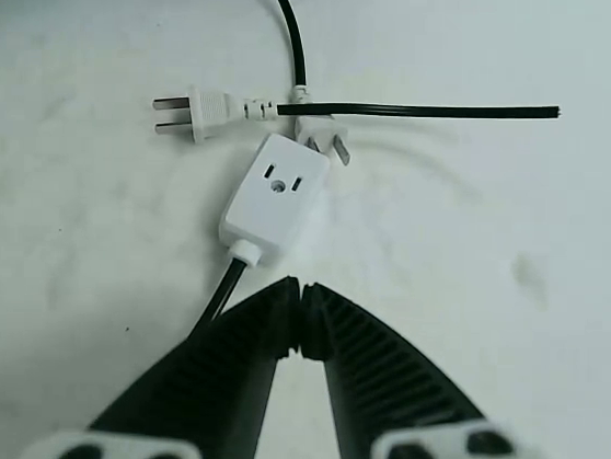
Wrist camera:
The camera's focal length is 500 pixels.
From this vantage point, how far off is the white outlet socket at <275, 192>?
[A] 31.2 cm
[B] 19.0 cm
B
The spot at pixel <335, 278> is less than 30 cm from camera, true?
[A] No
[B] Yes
B
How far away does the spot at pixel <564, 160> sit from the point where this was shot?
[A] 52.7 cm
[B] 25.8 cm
B
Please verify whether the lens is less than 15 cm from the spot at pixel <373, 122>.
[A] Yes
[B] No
B
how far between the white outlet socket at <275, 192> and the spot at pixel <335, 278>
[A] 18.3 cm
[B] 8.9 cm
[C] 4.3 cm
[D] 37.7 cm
C
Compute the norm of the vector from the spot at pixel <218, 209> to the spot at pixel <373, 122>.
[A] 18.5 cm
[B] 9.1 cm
B
